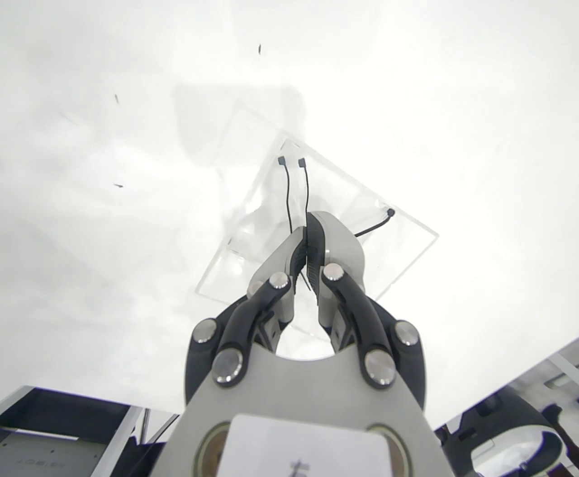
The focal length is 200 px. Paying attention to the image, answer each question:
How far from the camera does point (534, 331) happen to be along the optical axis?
212 mm

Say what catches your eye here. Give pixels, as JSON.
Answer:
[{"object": "clear tray", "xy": [398, 254]}, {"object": "zip tie", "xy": [307, 189]}]

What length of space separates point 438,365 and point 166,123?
33.1 cm

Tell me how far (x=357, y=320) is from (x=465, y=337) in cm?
22.1

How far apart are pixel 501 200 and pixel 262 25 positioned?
7.30 inches

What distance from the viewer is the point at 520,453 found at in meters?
1.207

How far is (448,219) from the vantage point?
14.9 cm

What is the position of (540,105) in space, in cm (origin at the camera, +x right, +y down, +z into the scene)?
(14.0, -7.0, 12.0)

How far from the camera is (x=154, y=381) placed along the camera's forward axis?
0.201 metres

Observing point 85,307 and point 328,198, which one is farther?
point 85,307

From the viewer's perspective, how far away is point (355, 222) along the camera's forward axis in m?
0.144

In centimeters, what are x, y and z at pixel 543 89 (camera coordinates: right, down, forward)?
(13.8, -7.8, 11.7)

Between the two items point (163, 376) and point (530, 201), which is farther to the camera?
point (163, 376)

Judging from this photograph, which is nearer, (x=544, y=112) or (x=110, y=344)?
(x=544, y=112)

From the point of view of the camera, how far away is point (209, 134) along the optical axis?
114 mm

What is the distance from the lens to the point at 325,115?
0.114m

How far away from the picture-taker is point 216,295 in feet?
0.532

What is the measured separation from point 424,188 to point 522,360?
27.0cm
